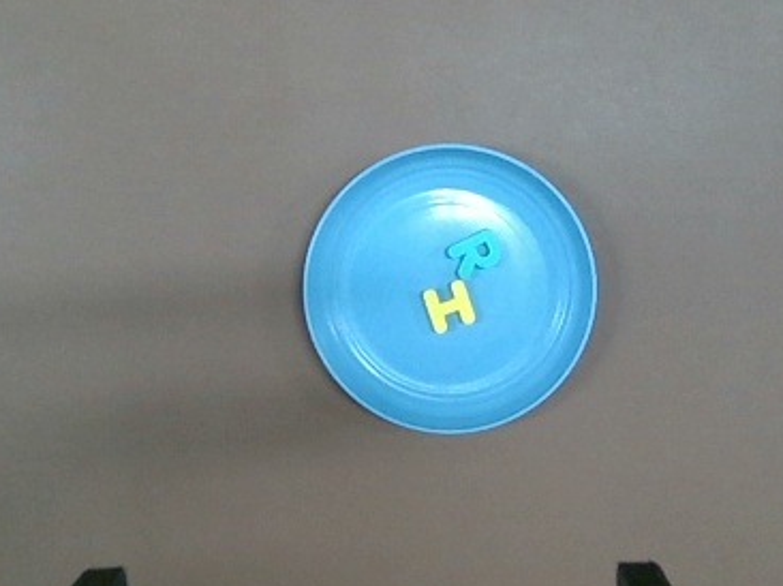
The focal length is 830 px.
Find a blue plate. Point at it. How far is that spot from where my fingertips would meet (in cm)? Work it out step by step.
Where the fingertips would meet: pixel (375, 576), depth ≈ 16.4 cm
Blue plate: pixel (452, 270), depth ≈ 57.3 cm
Ahead = object depth - fingertip depth = 57.3 - 16.4 = 40.9 cm
Right of the fingertips ≈ 2.6 cm
Down from the fingertips ≈ -6.3 cm
Total distance = √(ahead² + right² + down²) = √(40.9² + 2.6² + (-6.3)²) = 41.5 cm
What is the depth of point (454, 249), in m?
0.57
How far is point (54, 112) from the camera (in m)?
0.57
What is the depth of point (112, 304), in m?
0.59
